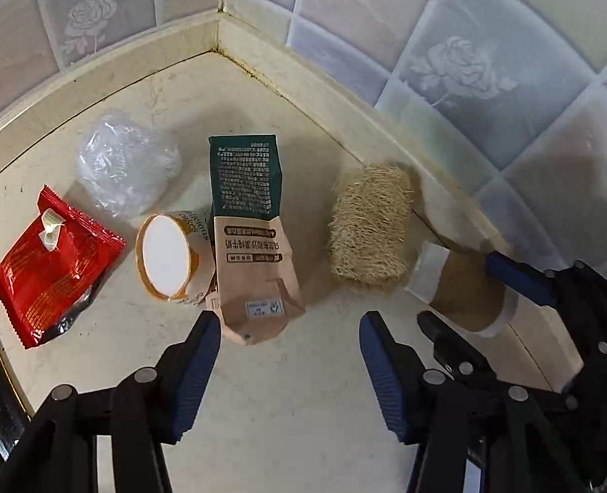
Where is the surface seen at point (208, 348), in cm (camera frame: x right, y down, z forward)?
(-3.3, 3.6, 9.8)

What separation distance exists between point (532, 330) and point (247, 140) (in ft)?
0.875

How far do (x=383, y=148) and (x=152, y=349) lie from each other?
20.9 cm

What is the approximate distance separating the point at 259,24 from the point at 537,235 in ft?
0.940

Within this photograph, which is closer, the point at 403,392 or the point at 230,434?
the point at 403,392

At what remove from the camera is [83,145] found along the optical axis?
0.135m

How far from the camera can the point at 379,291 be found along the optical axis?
17.8cm

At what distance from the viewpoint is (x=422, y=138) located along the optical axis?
0.197m

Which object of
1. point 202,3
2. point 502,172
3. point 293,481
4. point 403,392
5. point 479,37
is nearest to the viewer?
point 403,392

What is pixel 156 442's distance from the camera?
0.176 feet

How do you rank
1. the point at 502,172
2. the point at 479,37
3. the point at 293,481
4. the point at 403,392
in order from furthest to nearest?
the point at 502,172 → the point at 293,481 → the point at 479,37 → the point at 403,392

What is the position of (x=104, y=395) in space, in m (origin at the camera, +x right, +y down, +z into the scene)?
(-0.058, 0.045, 0.067)

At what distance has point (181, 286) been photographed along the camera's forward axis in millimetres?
141

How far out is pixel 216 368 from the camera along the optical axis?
160 millimetres

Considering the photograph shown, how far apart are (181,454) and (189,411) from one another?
102mm

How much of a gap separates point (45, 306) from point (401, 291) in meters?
0.237

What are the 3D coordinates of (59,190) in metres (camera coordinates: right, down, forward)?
(-0.186, -0.042, 0.173)

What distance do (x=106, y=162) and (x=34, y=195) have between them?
106 millimetres

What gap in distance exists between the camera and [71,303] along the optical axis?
143 mm

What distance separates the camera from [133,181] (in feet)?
0.499

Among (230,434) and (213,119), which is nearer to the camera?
(230,434)

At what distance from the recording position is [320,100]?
0.745ft
